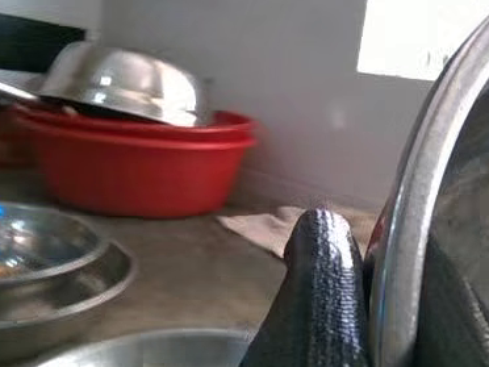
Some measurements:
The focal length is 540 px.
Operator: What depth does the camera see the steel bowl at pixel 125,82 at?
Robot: Approx. 23 inches
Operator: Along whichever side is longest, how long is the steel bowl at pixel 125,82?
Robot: Approx. 7 inches
